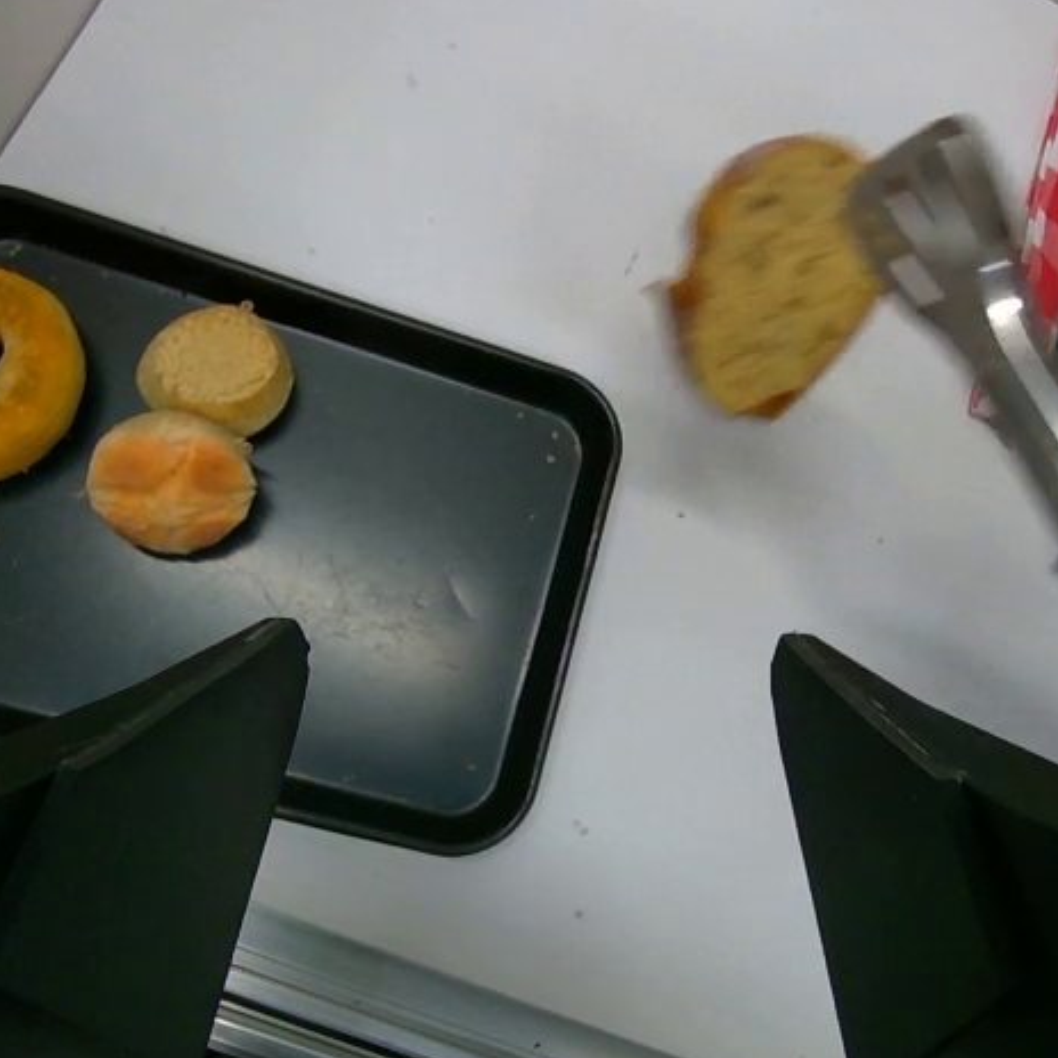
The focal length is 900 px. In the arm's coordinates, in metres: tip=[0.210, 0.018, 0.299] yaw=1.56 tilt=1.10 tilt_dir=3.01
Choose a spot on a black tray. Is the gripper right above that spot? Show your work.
Black tray: pixel (436, 468)
Going straight down, the gripper lands at: (417, 696)
Error right in the picture ~ 0.005 m
Error up in the picture ~ 0.113 m
Picture right, in the arm's axes = (cos(yaw), sin(yaw)) = (cos(1.56), sin(1.56)) = (0.011, 1.000)
Picture up, in the arm's axes = (-sin(yaw), cos(yaw)) = (-1.000, 0.011)
Move = error right * picture right + error up * picture up = 0.005 * (0.011, 1.000) + 0.113 * (-1.000, 0.011) = (-0.113, 0.006) m
Target = tip + move = (0.210, 0.018) + (-0.113, 0.006) = (0.097, 0.024) m
Length of the move = sqrt((-0.113)**2 + 0.006**2) = 0.113 m
Lined up (within 0.02 m)? 0.113 >= 0.02, so no
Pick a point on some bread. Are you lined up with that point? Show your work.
Bread: pixel (776, 290)
Going straight down, the gripper lands at: (417, 696)
Error right in the picture ~ 0.113 m
Error up in the picture ~ 0.144 m
Picture right, in the arm's axes = (cos(yaw), sin(yaw)) = (cos(1.56), sin(1.56)) = (0.011, 1.000)
Picture up, in the arm's axes = (-sin(yaw), cos(yaw)) = (-1.000, 0.011)
Move = error right * picture right + error up * picture up = 0.113 * (0.011, 1.000) + 0.144 * (-1.000, 0.011) = (-0.143, 0.115) m
Target = tip + move = (0.210, 0.018) + (-0.143, 0.115) = (0.067, 0.133) m
Length of the move = sqrt((-0.143)**2 + 0.115**2) = 0.184 m
Lined up (within 0.02 m)? 0.184 >= 0.02, so no
